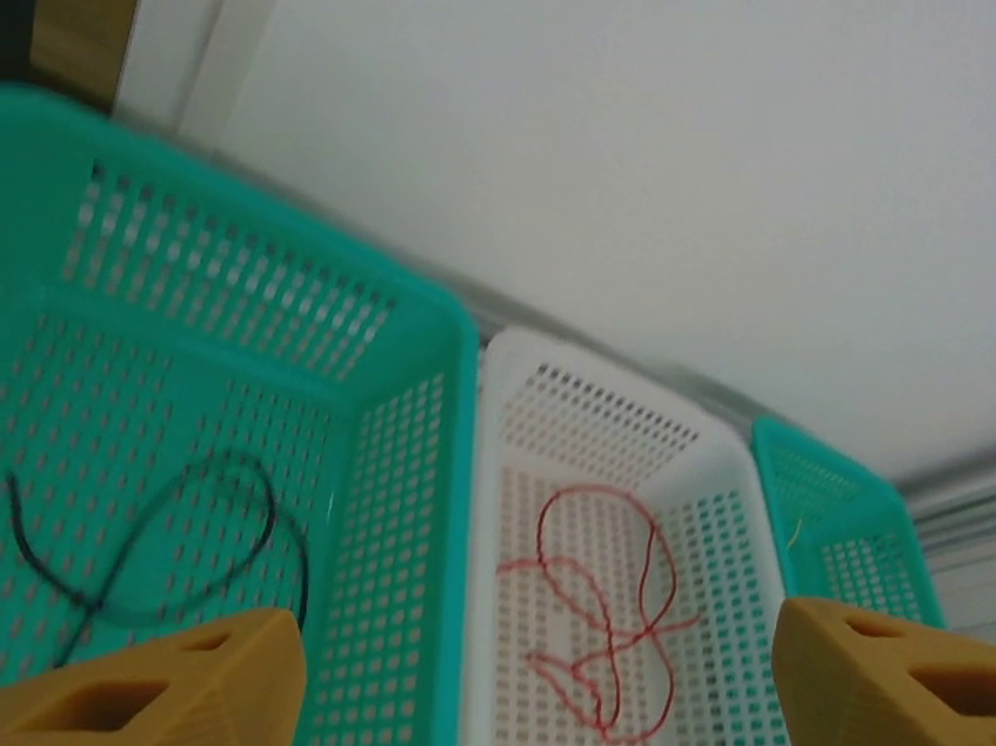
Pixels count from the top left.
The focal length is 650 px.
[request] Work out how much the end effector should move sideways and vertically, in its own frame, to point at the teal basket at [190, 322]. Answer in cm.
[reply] 20.0 centimetres to the left, then 5.7 centimetres down
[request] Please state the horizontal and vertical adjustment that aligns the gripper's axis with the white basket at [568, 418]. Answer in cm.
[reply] 2.9 centimetres to the right, then 16.1 centimetres down
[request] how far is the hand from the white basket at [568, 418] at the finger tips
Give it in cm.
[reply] 40.1 centimetres
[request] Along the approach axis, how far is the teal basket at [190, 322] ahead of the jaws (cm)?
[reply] 28.8 centimetres
